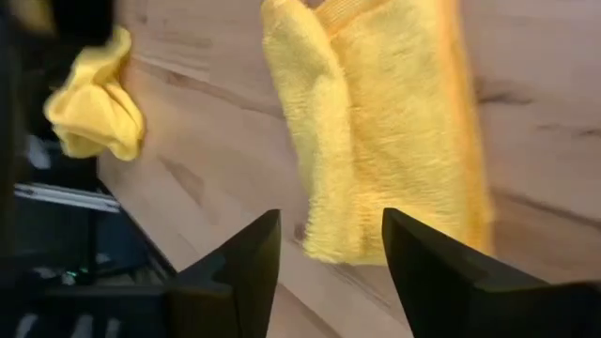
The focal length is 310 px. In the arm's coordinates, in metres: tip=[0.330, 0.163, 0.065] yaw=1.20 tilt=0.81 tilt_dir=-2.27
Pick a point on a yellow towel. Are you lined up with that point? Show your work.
Yellow towel: pixel (370, 75)
Where the gripper would land if lowered vertically: (413, 197)
Offset right in the picture ≈ -0.026 m
Offset up in the picture ≈ 0.063 m
Picture right, in the arm's axes = (cos(yaw), sin(yaw)) = (cos(1.20), sin(1.20)) = (0.362, 0.932)
Picture up, in the arm's axes = (-sin(yaw), cos(yaw)) = (-0.932, 0.362)
Move = offset right × picture right + offset up × picture up = -0.026 × (0.362, 0.932) + 0.063 × (-0.932, 0.362) = (-0.068, -0.001) m
Goal = tip + move = (0.330, 0.163) + (-0.068, -0.001) = (0.262, 0.162) m
Distance to move = √((-0.068)² + (-0.001)²) = 0.068 m
Lined up (within 0.02 m)? 0.068 ≥ 0.02, so no
